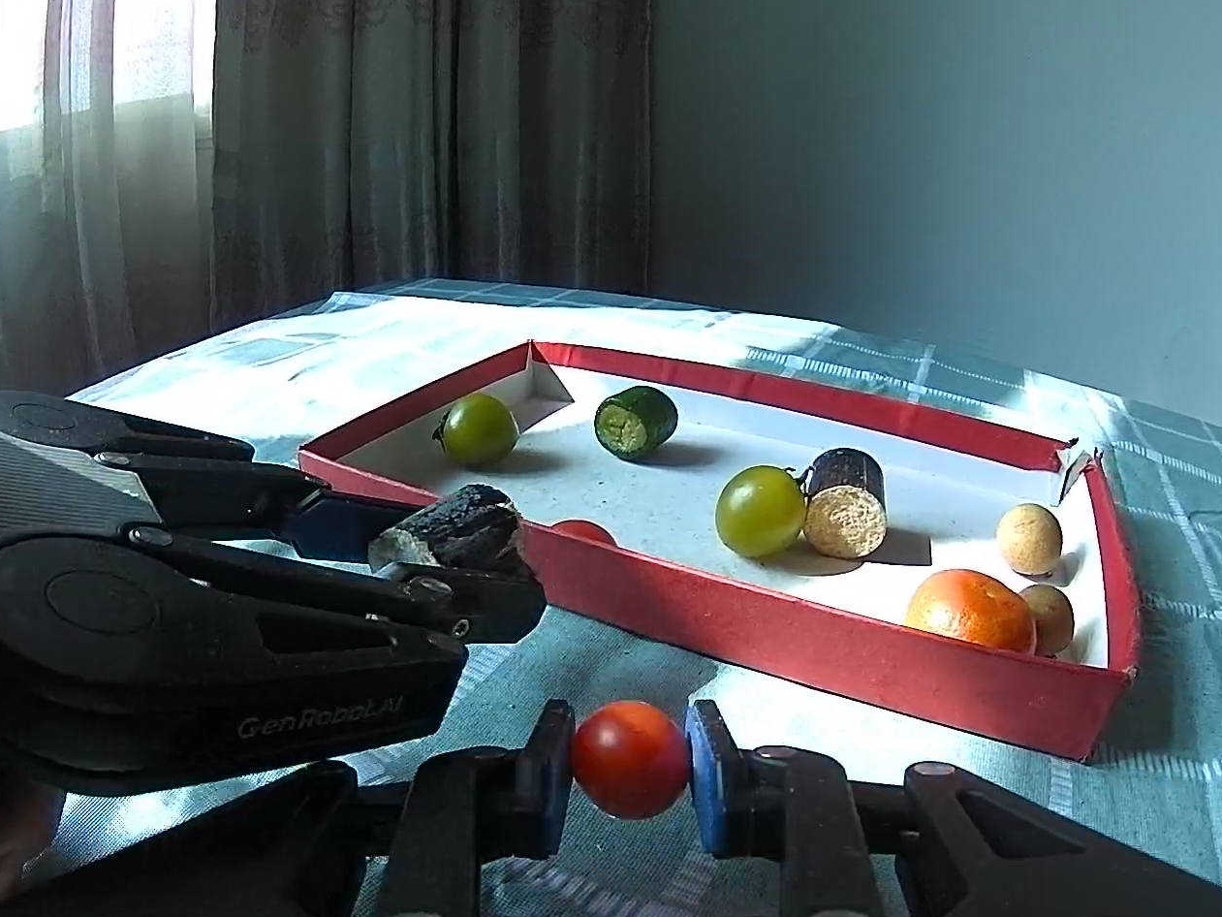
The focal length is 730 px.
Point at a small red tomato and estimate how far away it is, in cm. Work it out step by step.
Pixel: (628, 748)
Endpoints: (586, 793), (675, 726)
Span in pixels = √((675 - 586)² + (793 - 726)²) = 111 px
Actual span ≈ 2.0 cm
Distance = focal length × actual span / span in pixels = 730 × 2.0 / 111 = 13.2 cm
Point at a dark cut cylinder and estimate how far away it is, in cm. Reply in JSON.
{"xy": [843, 482], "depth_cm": 27.1}
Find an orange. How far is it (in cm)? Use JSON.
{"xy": [962, 604], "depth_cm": 20.4}
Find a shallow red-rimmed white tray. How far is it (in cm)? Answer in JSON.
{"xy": [806, 617], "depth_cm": 20.3}
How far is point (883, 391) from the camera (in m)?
0.47
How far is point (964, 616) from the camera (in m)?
0.20
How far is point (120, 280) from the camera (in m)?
0.73
